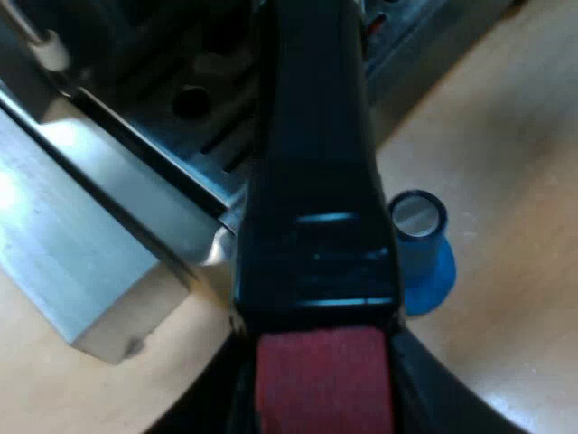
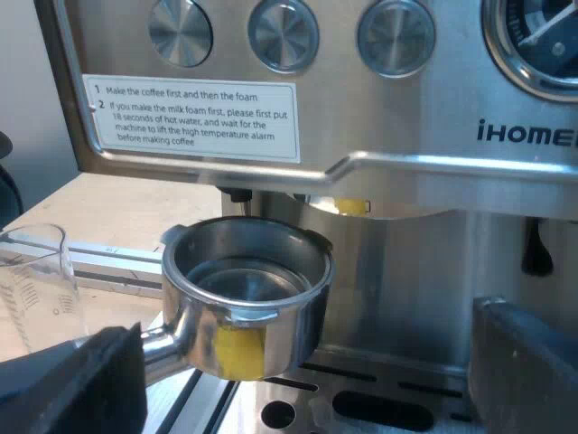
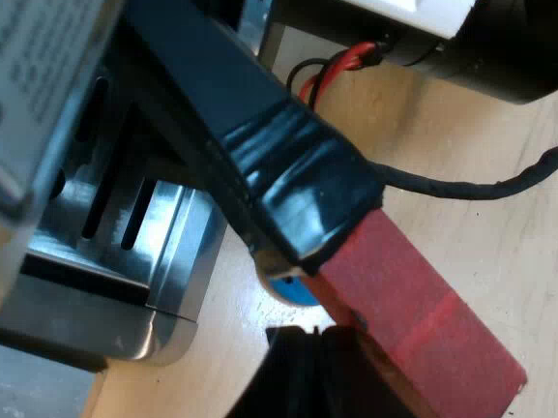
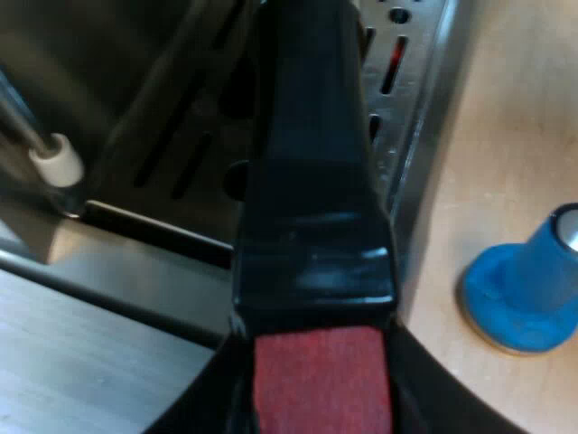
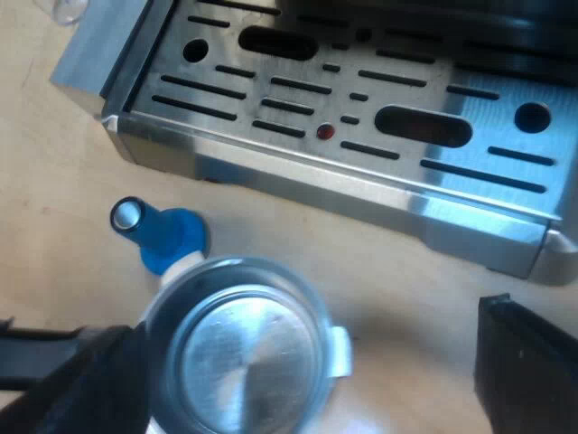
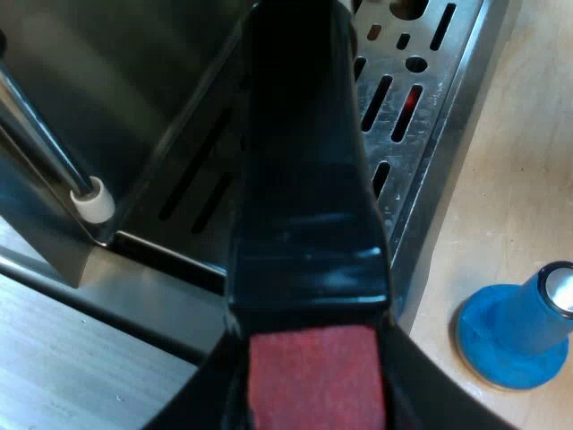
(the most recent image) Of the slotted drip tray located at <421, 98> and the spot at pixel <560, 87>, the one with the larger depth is the spot at pixel <560, 87>.
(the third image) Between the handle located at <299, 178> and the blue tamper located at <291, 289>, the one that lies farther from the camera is the blue tamper.
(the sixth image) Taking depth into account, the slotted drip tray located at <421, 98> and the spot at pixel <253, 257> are 21 centimeters apart.
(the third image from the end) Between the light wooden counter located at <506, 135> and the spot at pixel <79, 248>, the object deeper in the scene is the light wooden counter located at <506, 135>.
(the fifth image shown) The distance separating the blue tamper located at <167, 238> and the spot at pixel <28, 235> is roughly 15 centimeters.
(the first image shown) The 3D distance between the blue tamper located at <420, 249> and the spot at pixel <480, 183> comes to 10 centimeters.
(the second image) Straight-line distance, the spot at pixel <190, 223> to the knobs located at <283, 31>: 48 centimeters.
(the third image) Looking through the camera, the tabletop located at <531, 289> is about 33 centimeters away.
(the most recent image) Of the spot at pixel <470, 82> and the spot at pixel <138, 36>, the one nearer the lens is the spot at pixel <138, 36>.
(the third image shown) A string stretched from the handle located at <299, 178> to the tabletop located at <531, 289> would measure 27 centimeters.
